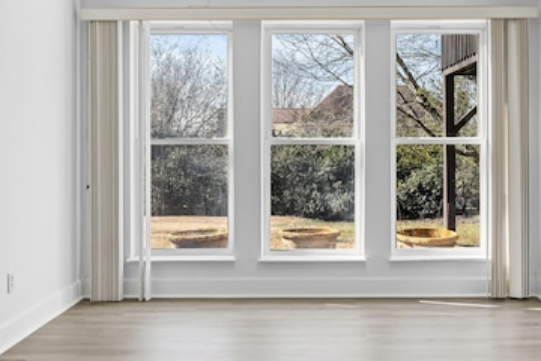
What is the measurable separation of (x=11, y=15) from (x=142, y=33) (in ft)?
4.56

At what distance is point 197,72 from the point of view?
18.7 feet

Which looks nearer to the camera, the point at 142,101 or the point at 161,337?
the point at 161,337

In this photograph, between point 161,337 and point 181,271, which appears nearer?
point 161,337

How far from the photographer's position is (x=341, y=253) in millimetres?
5690

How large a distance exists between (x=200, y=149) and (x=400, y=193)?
5.50 feet

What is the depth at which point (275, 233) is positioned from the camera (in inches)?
225

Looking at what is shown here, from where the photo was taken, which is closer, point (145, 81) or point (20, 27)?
point (20, 27)

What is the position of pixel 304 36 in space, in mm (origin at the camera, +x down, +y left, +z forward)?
(-1183, -280, 5677)

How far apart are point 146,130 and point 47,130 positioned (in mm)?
845

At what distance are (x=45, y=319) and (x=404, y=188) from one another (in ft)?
9.45

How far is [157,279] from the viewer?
564 centimetres

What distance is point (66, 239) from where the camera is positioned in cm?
537

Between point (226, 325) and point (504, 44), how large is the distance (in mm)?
3019

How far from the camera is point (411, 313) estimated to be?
497cm

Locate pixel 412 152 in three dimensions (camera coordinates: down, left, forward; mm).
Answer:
(-228, -1163, 5608)

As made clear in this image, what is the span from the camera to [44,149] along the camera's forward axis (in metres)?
4.89

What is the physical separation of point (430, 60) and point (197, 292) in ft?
8.78

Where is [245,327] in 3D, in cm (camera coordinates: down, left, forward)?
(97, 16, 464)

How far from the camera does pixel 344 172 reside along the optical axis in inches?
223

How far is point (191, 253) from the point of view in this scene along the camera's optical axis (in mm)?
5743
